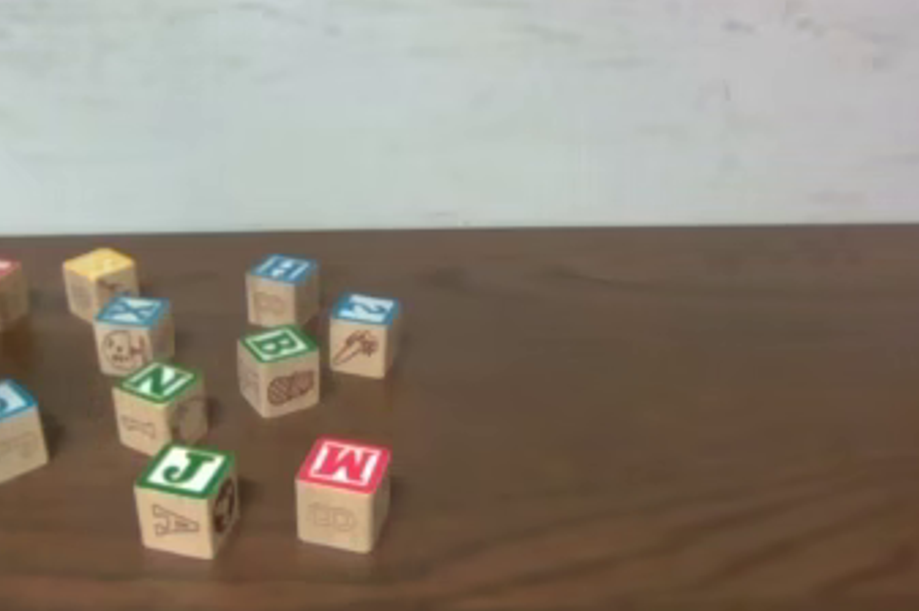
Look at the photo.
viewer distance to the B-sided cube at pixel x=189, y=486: 12.9in
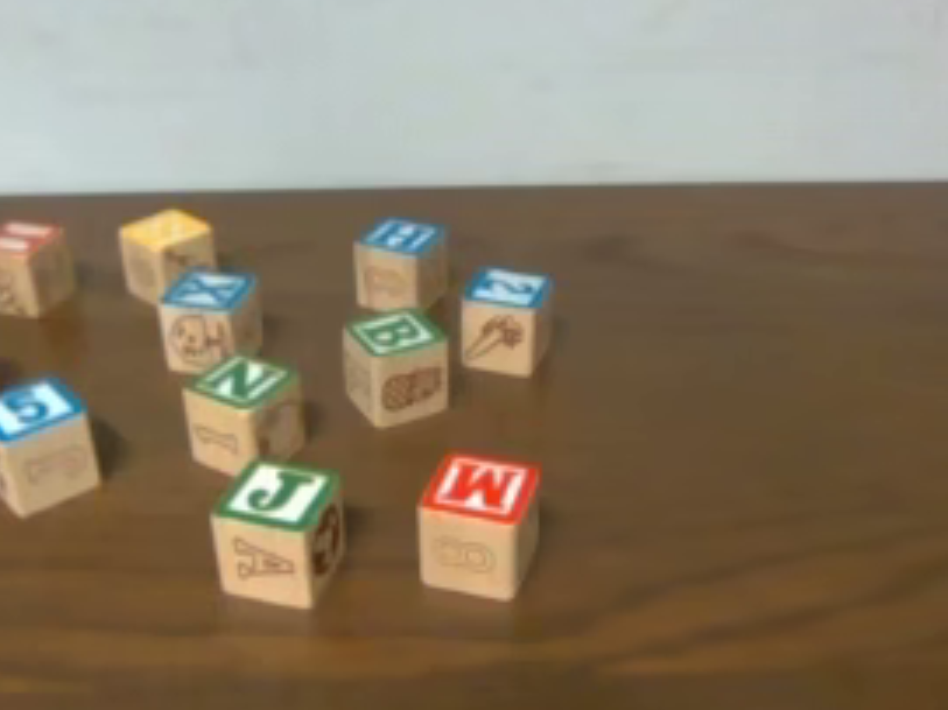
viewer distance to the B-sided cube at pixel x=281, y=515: 12.9in
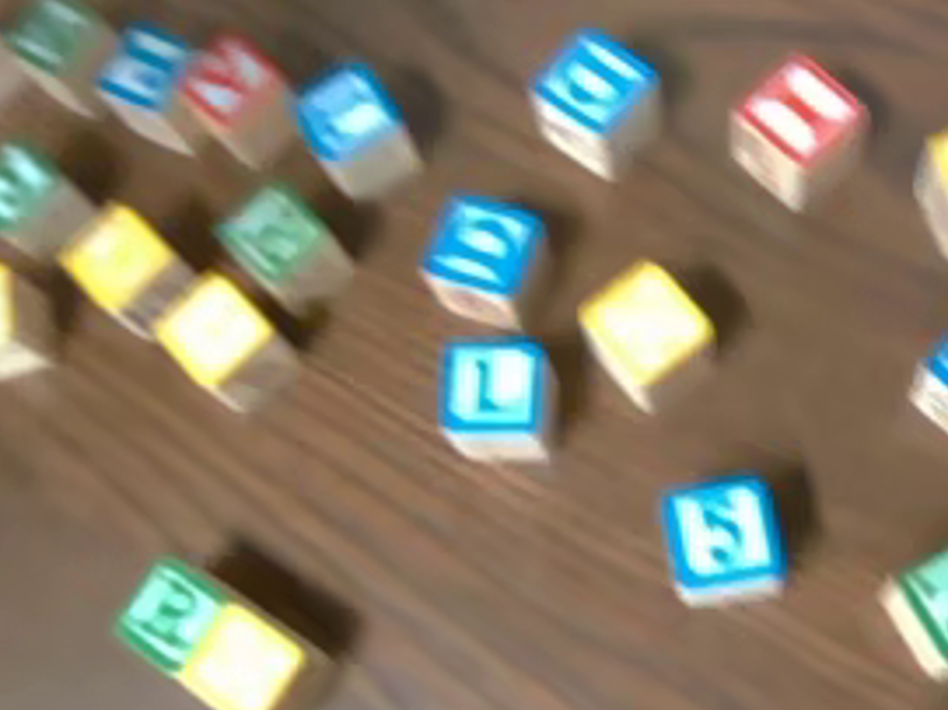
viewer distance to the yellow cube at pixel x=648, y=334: 13.9in
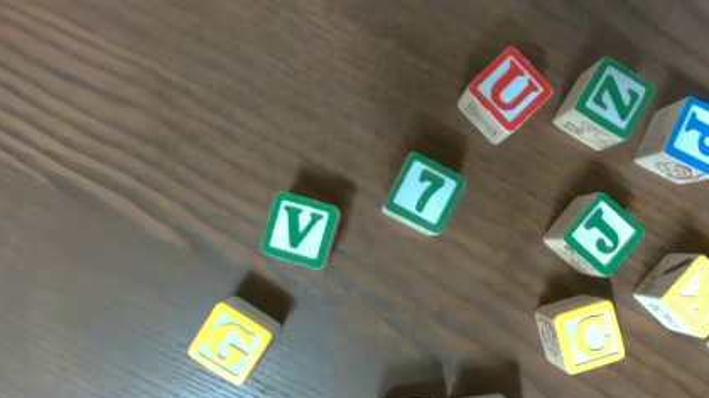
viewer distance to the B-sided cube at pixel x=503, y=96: 10.0in
